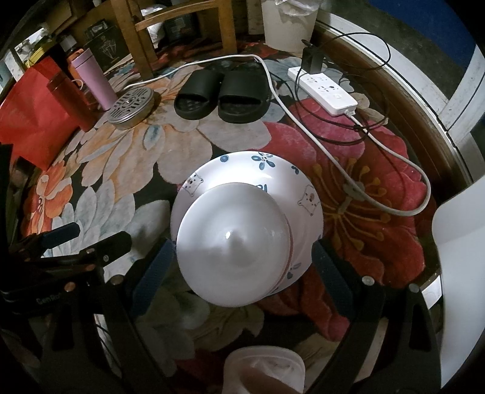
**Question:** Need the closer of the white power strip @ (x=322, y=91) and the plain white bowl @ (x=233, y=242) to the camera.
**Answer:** The plain white bowl

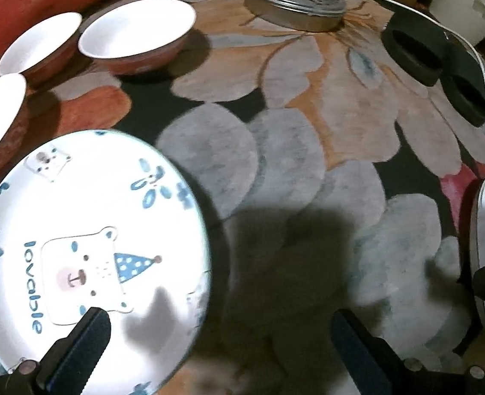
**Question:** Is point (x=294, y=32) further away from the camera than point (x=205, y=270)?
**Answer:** Yes

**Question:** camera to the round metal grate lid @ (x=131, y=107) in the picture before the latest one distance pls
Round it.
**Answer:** About 14 inches

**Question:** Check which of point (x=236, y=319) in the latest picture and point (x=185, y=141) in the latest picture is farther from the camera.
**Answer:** Point (x=185, y=141) in the latest picture

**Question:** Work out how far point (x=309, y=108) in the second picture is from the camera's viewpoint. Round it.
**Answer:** About 9 inches

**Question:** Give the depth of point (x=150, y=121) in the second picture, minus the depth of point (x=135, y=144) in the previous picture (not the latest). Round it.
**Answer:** -6 inches

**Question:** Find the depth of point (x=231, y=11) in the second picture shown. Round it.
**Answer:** About 11 inches

